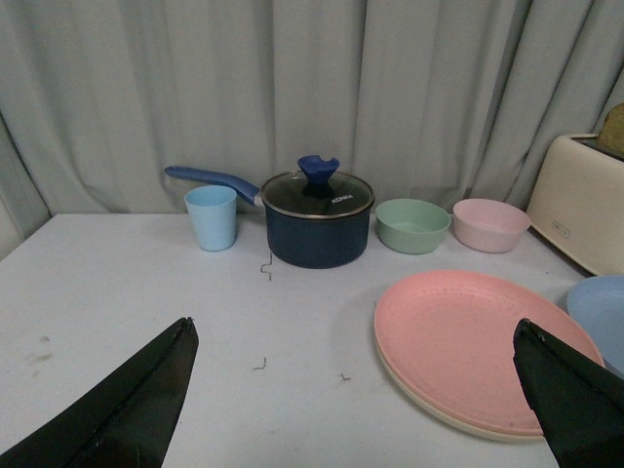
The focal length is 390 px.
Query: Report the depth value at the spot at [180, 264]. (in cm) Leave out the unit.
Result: 57.0
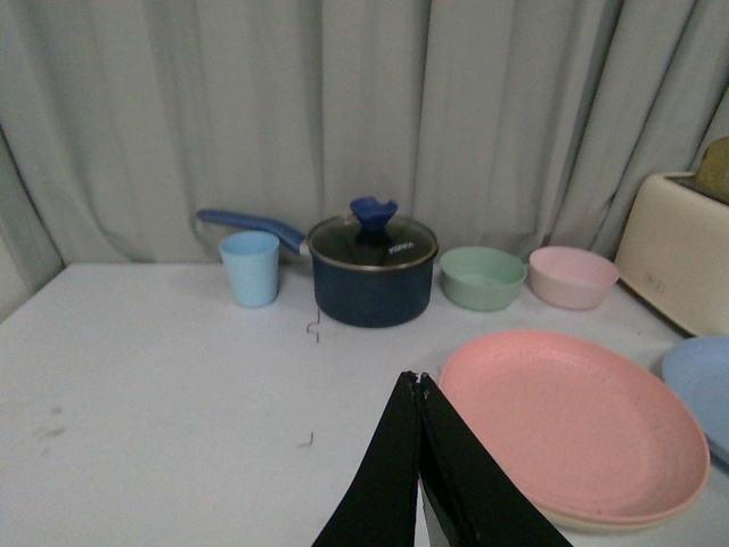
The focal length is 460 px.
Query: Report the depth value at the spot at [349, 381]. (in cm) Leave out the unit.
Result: 49.2
